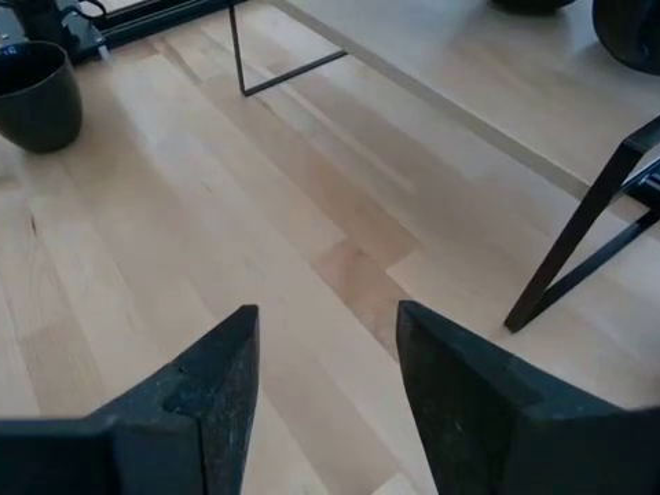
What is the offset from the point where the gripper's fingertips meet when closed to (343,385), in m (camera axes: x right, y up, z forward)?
(0.008, -0.081, 0.214)

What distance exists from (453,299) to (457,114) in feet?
0.496

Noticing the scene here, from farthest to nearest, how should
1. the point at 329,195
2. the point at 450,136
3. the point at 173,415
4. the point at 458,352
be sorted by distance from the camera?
1. the point at 450,136
2. the point at 329,195
3. the point at 458,352
4. the point at 173,415

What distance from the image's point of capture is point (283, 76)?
57.2cm

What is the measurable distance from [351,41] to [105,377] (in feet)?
1.029

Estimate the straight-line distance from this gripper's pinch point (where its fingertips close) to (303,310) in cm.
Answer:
25.5

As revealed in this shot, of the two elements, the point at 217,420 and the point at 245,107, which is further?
the point at 245,107

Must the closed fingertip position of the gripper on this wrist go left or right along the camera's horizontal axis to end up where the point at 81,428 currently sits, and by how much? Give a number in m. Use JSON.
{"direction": "left", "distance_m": 0.019}

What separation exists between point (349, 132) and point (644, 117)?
28.4 cm

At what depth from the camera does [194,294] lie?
368mm

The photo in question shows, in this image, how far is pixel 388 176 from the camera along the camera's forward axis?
0.459m

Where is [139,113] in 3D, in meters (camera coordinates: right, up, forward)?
(-0.233, 0.164, 0.525)

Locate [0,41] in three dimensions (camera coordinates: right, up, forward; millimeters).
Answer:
(-498, 312, 626)

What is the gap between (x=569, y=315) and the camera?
1.193 ft

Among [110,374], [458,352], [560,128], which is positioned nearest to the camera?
[458,352]

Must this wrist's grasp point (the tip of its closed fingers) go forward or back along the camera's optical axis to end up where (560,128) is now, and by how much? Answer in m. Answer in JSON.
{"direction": "forward", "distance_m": 0.160}

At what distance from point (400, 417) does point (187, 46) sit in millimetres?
573

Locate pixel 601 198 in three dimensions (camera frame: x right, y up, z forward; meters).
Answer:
(0.137, 0.025, 0.239)

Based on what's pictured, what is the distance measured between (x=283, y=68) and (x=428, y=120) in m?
0.208

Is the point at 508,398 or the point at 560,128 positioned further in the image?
the point at 560,128

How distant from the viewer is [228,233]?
41.0cm

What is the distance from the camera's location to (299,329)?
1.152 feet

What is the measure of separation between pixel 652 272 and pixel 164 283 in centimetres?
40.8

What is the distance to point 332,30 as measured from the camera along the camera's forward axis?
0.348m

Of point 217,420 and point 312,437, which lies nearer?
point 217,420

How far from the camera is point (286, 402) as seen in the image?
315mm

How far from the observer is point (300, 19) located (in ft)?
1.229
